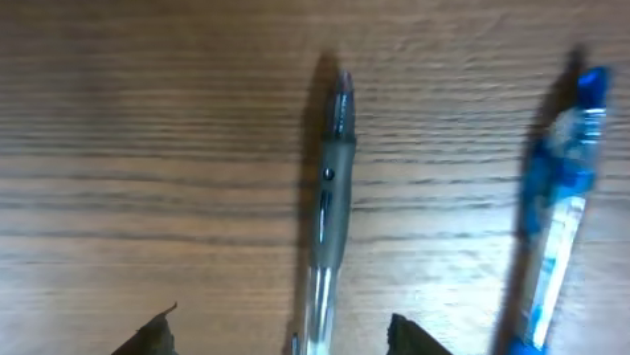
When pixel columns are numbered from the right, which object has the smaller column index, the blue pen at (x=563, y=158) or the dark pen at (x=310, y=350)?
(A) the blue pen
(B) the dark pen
(A) the blue pen
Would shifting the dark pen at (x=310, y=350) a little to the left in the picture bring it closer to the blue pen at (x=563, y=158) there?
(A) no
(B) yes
(A) no
